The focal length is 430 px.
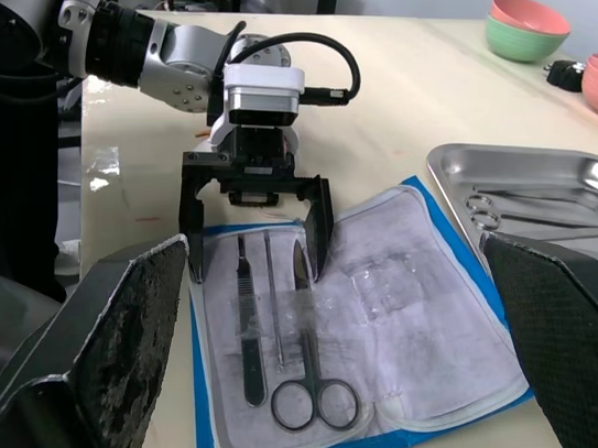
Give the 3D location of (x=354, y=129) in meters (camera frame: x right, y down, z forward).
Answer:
(0.061, -0.106, 0.480)

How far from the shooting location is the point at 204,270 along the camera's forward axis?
305 mm

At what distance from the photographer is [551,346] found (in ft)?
0.249

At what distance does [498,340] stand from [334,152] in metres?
0.238

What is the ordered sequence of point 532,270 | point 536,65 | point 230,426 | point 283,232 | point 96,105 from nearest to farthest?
point 532,270 → point 230,426 → point 283,232 → point 96,105 → point 536,65

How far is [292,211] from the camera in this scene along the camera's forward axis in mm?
363

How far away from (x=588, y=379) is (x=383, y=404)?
199 mm

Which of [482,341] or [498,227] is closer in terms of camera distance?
[482,341]

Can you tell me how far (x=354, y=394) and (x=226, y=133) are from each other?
19.4cm

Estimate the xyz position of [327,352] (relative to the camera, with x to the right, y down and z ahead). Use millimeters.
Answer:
(18, 80, 268)

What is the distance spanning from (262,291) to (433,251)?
130 millimetres

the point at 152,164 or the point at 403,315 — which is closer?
the point at 403,315

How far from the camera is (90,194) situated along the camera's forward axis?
0.355 meters

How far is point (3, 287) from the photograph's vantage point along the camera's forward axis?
1.317ft

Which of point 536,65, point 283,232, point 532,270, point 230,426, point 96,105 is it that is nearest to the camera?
point 532,270

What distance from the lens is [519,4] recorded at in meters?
0.744

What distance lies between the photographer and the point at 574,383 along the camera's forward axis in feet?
0.231

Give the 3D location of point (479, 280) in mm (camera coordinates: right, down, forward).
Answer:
(127, 39, 304)

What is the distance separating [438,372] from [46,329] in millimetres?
248

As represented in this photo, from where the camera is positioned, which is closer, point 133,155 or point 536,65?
point 133,155

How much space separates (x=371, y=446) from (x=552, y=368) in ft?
0.606

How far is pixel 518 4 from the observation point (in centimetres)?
74.4

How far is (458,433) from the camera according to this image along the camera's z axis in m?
0.248
